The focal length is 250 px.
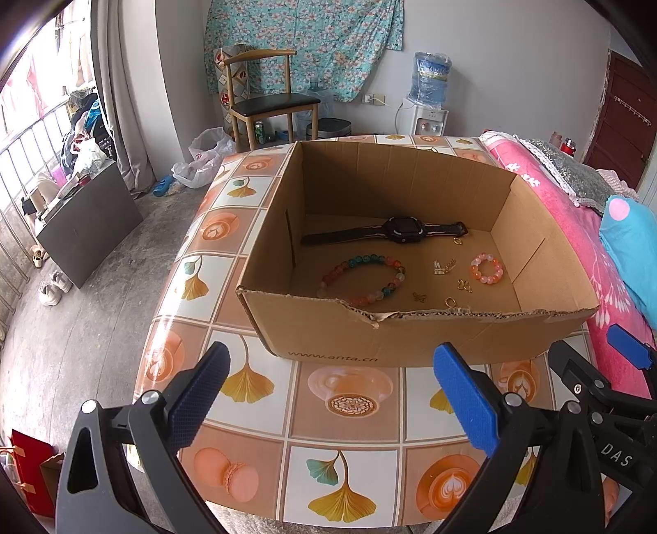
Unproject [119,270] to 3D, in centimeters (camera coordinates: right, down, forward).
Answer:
(-99.3, -3.0, 89.8)

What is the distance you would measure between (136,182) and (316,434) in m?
1.742

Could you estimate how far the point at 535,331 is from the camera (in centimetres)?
15.0

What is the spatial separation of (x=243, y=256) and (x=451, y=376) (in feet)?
0.909

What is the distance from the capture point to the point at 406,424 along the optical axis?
0.615 feet

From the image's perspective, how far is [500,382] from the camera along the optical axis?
0.200 metres

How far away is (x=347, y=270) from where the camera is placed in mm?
290

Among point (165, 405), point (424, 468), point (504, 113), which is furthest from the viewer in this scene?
point (504, 113)

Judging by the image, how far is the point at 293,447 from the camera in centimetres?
17.6

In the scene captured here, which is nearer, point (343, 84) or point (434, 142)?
point (434, 142)

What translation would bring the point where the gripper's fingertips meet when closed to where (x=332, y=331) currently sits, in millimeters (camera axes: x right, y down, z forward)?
(3, 1, 31)

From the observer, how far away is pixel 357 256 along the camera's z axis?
0.958 ft

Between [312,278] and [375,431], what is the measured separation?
0.568ft

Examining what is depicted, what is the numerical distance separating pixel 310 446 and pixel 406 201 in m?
0.302

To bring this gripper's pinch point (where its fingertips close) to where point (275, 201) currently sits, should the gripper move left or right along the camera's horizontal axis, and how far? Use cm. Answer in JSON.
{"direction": "left", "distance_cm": 4.3}

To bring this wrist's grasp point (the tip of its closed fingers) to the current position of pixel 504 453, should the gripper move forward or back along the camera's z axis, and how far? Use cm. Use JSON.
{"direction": "back", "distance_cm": 8.8}

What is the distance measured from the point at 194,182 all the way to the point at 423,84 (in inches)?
60.17

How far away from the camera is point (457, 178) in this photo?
27.6cm

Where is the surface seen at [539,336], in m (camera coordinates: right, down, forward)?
(0.184, 0.052, 0.159)

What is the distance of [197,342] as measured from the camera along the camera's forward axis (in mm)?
232

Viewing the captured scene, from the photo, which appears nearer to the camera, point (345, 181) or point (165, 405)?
point (165, 405)

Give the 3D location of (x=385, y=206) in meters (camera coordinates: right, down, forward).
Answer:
(0.076, -0.094, 0.326)

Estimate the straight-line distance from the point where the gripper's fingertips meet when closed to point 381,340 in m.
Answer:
0.053

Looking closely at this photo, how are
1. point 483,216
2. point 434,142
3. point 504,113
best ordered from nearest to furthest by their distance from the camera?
point 483,216 < point 434,142 < point 504,113

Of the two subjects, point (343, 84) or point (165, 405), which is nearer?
point (165, 405)

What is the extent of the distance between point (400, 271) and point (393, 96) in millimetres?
1750

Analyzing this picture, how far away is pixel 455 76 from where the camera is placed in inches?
47.49
